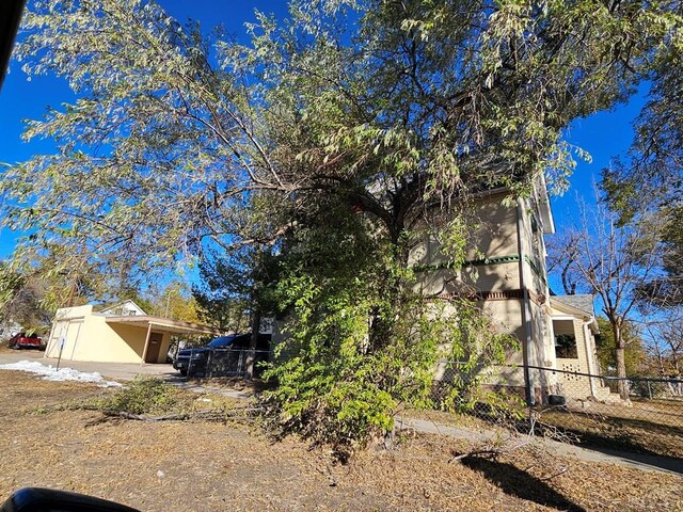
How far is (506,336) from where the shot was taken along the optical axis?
558 cm

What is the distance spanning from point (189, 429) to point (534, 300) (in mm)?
9666

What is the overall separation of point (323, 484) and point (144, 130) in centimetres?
581

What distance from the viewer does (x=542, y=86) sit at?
18.8ft

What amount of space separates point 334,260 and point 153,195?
3.14m

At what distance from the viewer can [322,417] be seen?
19.5ft

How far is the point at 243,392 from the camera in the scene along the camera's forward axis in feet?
37.4

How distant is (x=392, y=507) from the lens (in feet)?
13.1

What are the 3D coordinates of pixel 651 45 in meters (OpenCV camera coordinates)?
(4.89, -3.32, 5.97)

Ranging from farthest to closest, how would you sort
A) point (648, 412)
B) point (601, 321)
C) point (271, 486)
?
point (601, 321)
point (648, 412)
point (271, 486)

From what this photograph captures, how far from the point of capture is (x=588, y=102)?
6.80 meters

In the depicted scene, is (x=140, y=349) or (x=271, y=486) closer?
(x=271, y=486)

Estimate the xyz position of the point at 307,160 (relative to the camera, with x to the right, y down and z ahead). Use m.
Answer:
(-0.62, -1.77, 7.02)

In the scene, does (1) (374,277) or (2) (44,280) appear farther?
(1) (374,277)

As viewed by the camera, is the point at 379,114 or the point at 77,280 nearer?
the point at 77,280

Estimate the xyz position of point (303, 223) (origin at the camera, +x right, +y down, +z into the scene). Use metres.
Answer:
(-0.80, -0.69, 8.01)

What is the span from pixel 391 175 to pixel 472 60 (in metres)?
2.24

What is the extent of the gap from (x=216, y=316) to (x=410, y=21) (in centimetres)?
1268

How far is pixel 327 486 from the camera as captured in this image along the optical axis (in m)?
4.50

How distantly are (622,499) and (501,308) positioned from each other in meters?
6.72

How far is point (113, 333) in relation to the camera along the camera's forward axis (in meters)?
25.3

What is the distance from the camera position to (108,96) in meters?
5.58

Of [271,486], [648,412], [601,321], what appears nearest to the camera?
[271,486]
